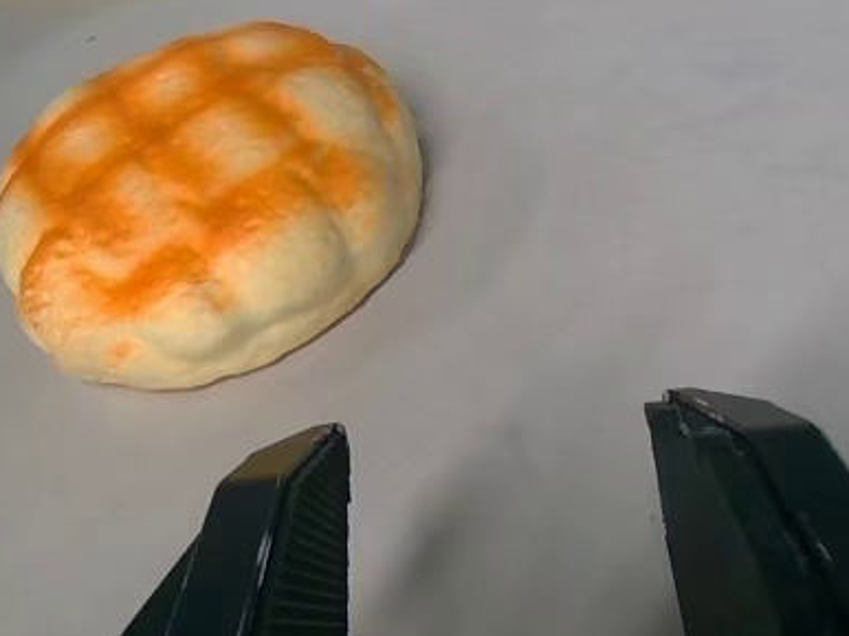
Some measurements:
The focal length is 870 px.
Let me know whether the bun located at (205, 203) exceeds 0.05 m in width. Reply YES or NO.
YES
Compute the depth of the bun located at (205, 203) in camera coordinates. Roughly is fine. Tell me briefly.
Along the camera's viewing axis, the bun located at (205, 203) is 16 cm out.
